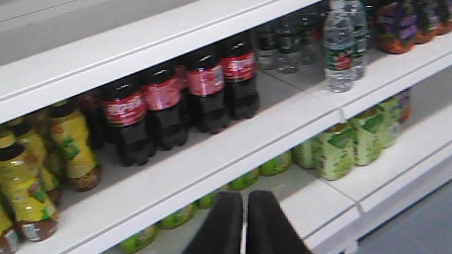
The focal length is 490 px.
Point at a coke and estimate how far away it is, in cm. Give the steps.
Position in the image: (236, 48)
Endpoints: (224, 78), (255, 74)
Size in the image = sqrt((255 - 224)^2 + (78 - 74)^2) = 31 px
Actual size: about 6.9 cm
Distance from the camera = focal length * actual size / size in the image = 490 * 6.9 / 31 = 109.1 cm
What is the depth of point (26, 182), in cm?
79.7
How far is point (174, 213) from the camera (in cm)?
116.1
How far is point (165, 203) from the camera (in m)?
0.902
